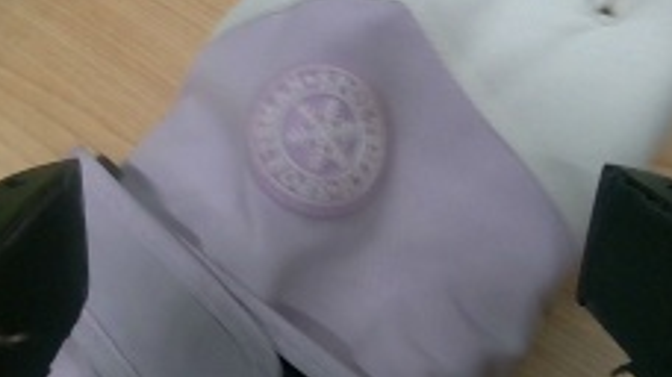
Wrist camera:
**Question:** For a narrow frame that holds only half the photo, right or left, which half should go in so the glove is included?
[a] right [b] left
**Answer:** a

**Question:** If this image were projected onto a see-through screen, is the glove on the right or left for viewers behind the screen?
[a] left [b] right
**Answer:** a

